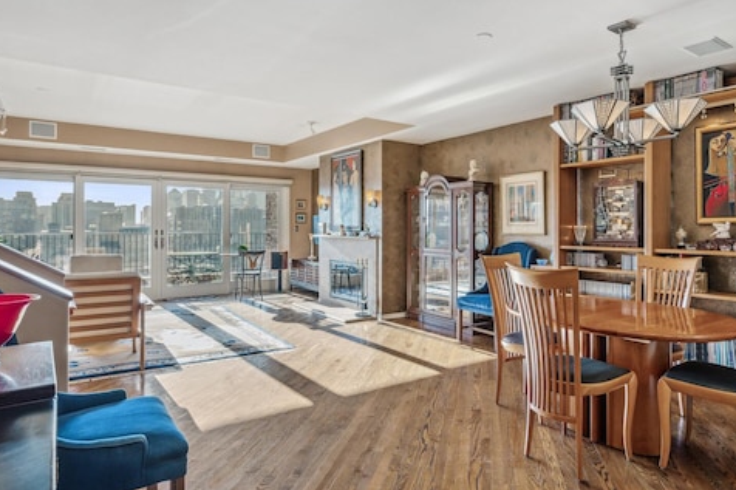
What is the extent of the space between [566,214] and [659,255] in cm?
104

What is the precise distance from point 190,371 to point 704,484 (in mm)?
4063

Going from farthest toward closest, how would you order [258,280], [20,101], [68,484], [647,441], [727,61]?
[258,280] → [20,101] → [727,61] → [647,441] → [68,484]

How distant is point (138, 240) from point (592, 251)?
782cm

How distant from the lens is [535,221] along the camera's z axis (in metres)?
5.41

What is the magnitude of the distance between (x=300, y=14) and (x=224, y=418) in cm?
280

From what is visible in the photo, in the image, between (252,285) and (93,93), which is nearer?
(93,93)

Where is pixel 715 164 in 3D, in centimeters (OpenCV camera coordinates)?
(296, -68, 383)

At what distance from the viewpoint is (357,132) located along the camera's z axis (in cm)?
711

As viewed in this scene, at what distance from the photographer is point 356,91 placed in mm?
4854

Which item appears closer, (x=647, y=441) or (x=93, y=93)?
(x=647, y=441)

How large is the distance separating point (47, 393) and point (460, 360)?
3.96 meters

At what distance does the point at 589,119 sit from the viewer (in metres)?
3.00

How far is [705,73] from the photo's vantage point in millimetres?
3686

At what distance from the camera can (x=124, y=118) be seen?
7333 mm

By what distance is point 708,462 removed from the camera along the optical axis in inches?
104

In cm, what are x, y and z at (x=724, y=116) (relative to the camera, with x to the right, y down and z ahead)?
(302, -109, 378)

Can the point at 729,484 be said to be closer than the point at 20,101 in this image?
Yes

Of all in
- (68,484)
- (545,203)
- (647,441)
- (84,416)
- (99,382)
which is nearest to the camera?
(68,484)

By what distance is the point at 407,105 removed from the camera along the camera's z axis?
5312 millimetres

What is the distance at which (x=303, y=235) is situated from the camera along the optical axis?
10592 mm

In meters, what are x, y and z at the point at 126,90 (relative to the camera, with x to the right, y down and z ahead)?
(-2.75, -1.79, 5.75)

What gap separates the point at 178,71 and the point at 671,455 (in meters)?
4.70
